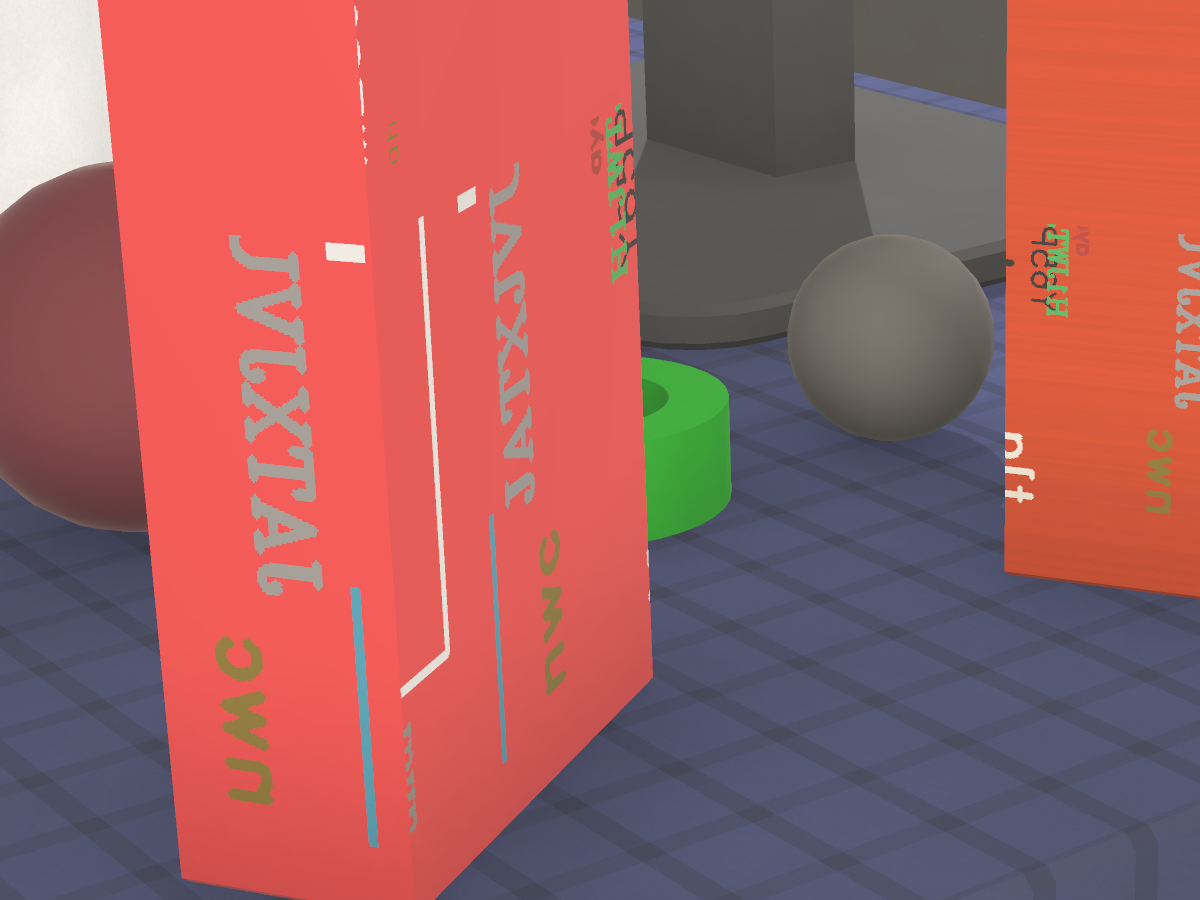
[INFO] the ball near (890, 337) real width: 4 centimeters
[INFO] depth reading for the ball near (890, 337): 57 centimeters
